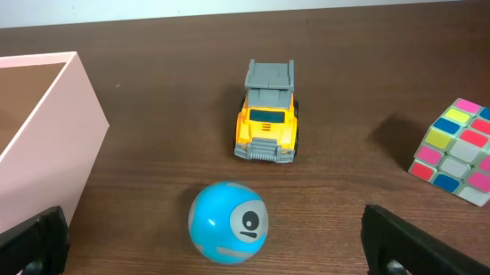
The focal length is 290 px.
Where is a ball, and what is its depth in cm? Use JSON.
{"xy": [227, 222], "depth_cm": 19.7}
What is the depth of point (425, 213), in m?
0.241
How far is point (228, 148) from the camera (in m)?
0.316
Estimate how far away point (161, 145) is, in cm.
32.7
